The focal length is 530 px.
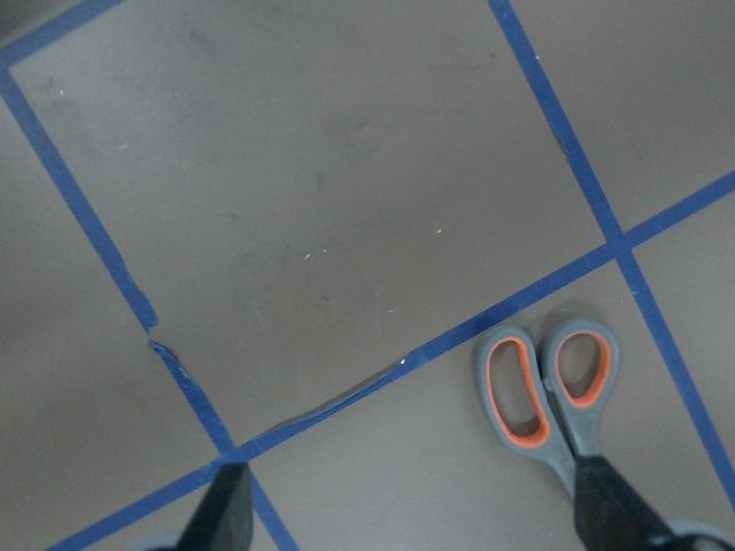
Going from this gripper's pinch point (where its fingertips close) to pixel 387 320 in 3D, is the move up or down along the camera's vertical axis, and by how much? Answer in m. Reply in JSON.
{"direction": "up", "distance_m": 0.035}

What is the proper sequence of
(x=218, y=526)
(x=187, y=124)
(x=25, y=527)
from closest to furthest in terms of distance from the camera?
(x=218, y=526)
(x=187, y=124)
(x=25, y=527)

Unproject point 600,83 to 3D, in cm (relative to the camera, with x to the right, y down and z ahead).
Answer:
(11.9, -10.0, 27.5)

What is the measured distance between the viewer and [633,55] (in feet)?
0.90

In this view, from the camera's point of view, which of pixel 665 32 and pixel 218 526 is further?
pixel 665 32

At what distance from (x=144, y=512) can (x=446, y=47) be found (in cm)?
29.5

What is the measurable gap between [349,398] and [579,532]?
0.16 meters

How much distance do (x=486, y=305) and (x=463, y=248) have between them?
0.110 feet

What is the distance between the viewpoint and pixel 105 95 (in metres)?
0.27

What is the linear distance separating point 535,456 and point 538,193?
0.14m

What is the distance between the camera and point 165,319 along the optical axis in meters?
0.28

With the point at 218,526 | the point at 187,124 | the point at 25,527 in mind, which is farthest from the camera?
the point at 25,527

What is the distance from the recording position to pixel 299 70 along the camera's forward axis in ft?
0.88

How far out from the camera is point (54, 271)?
276 millimetres

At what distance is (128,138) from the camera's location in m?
0.27

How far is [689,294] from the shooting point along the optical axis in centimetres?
28.9

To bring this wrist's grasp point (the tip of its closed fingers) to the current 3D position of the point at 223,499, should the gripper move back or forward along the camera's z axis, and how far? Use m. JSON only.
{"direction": "back", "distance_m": 0.037}

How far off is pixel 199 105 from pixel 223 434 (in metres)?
0.17

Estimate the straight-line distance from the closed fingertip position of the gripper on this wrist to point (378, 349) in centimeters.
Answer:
12.8

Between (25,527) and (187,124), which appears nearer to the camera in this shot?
(187,124)

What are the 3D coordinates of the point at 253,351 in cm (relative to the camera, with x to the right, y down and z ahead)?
(-6.2, 4.0, 28.4)

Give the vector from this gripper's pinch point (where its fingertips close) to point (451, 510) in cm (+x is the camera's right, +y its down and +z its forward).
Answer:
(3.4, 7.3, 13.8)

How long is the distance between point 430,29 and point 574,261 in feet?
0.47

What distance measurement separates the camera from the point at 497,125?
0.28 meters

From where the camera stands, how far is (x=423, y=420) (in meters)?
0.29

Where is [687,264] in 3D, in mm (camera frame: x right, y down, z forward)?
(172, -7, 287)
